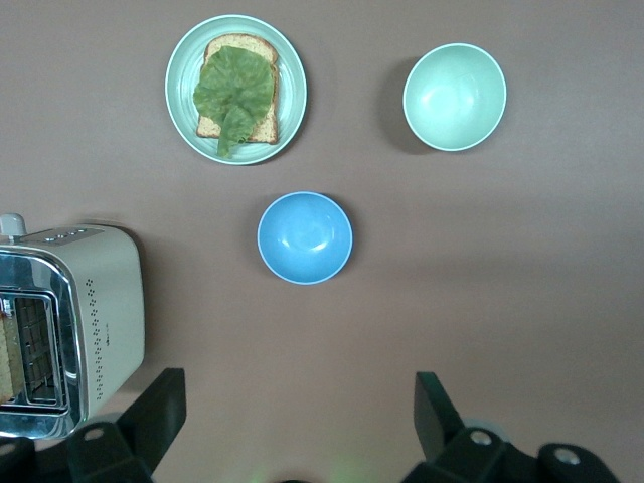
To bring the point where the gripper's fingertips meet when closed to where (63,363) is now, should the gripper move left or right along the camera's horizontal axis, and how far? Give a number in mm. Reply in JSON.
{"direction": "left", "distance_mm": 305}

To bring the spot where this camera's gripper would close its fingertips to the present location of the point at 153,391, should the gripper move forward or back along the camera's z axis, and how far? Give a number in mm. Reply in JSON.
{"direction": "back", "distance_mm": 35}

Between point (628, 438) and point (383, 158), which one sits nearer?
point (383, 158)

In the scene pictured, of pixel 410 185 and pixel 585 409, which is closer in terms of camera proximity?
pixel 410 185

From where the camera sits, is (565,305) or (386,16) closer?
(386,16)

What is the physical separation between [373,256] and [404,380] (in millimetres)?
222

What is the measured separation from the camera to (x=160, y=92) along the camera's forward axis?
569 mm

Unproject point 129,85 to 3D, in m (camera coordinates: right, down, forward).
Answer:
(-0.288, -0.236, 0.568)

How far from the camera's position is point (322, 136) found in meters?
0.577

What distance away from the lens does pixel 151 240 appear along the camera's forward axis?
61.7 centimetres

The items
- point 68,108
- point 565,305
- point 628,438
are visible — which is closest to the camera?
point 68,108

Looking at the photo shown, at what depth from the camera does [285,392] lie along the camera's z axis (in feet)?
2.185

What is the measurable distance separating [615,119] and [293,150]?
469mm

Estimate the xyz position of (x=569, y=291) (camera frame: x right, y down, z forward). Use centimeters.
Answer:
(38.6, 7.2, 61.2)

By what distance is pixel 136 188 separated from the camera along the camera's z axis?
0.600 m

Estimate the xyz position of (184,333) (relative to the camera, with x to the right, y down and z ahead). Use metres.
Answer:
(-0.235, 0.146, 0.649)

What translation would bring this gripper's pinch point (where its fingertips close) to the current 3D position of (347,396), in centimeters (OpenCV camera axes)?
(4.9, 19.5, 49.9)

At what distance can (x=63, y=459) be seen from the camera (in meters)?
0.100

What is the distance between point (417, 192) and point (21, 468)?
555mm

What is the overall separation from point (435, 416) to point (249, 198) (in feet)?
1.702

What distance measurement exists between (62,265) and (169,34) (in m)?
0.350

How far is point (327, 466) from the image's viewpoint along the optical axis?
0.693m

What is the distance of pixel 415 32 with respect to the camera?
1.781ft

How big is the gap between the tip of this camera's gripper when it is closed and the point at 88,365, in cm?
43.1

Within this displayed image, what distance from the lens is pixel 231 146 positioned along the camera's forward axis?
55.3 centimetres

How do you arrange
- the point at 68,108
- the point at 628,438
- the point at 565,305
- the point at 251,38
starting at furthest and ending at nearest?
1. the point at 628,438
2. the point at 565,305
3. the point at 68,108
4. the point at 251,38

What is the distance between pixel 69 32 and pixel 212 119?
244 millimetres
